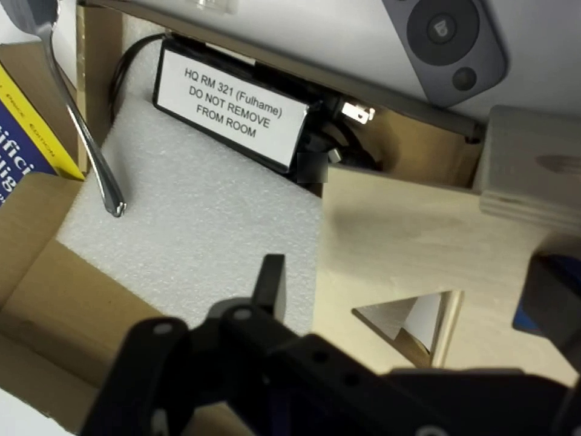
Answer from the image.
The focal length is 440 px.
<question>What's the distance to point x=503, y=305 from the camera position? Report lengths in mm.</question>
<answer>166 mm</answer>
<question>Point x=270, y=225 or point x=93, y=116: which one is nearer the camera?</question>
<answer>point x=270, y=225</answer>
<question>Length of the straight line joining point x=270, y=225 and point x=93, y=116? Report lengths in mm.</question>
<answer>155 mm</answer>
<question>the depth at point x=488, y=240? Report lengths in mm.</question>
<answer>157 mm</answer>
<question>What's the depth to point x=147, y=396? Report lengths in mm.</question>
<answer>87 mm</answer>
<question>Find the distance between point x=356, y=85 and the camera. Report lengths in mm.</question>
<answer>272 mm</answer>
